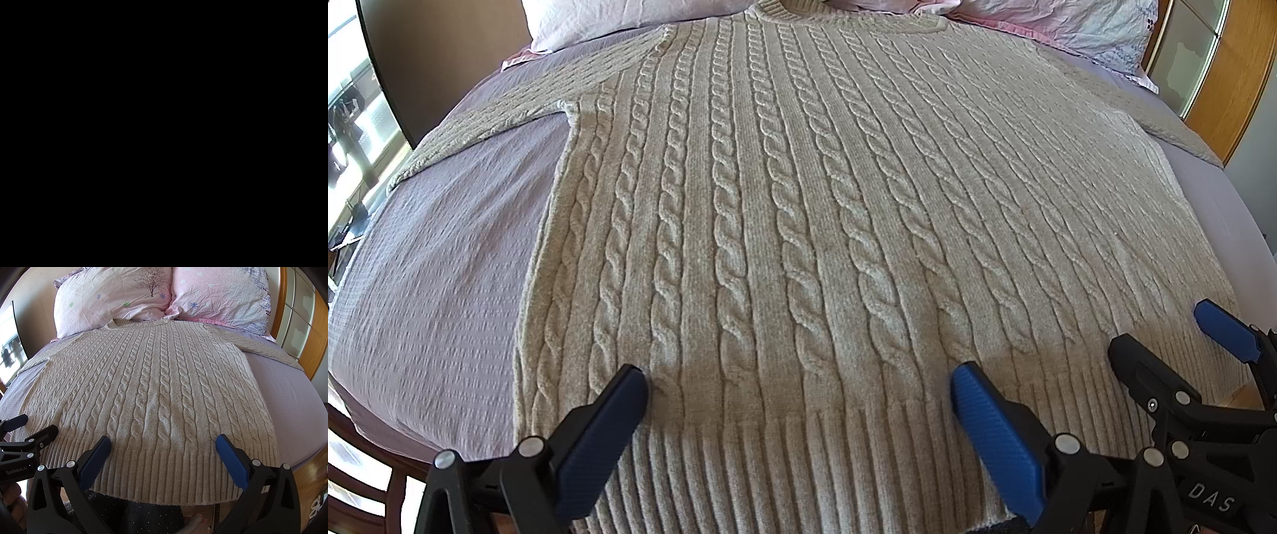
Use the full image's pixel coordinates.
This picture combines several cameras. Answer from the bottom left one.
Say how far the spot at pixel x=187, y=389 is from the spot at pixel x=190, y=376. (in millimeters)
Approximately 26 millimeters
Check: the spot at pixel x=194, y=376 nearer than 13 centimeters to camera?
Nope
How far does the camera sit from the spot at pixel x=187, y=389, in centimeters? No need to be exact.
Approximately 15 centimeters
